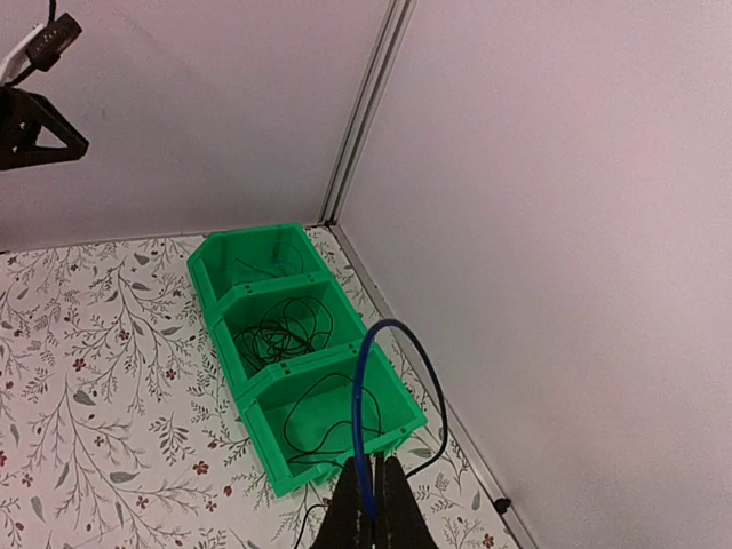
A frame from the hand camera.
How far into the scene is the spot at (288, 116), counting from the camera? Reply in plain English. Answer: The distance between the lens and the spot at (288, 116) is 61.9 cm.
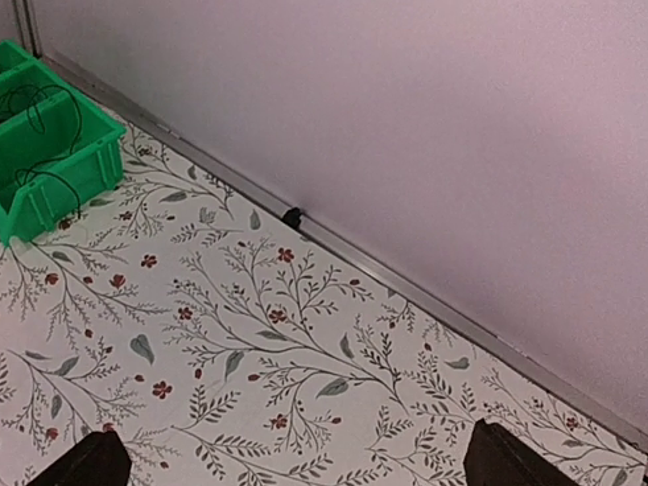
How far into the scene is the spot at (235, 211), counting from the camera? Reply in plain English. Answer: The distance between the lens and the spot at (235, 211) is 50.9 cm.
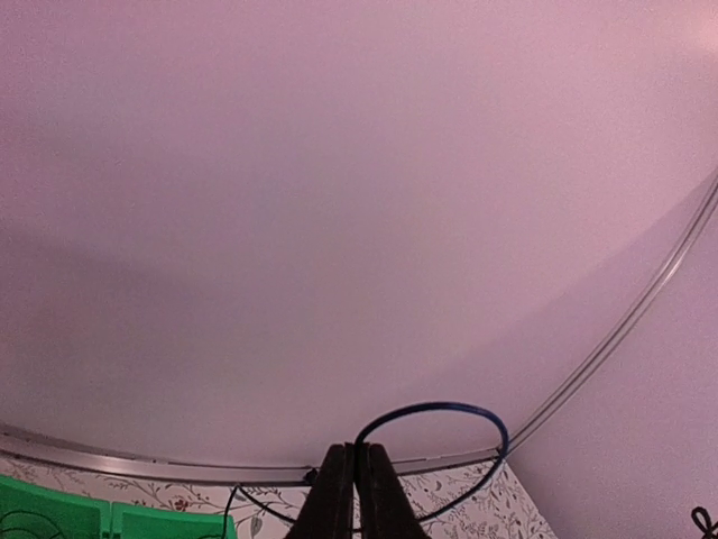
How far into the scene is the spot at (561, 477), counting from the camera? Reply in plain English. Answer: The distance between the lens and the spot at (561, 477) is 71.3 cm.
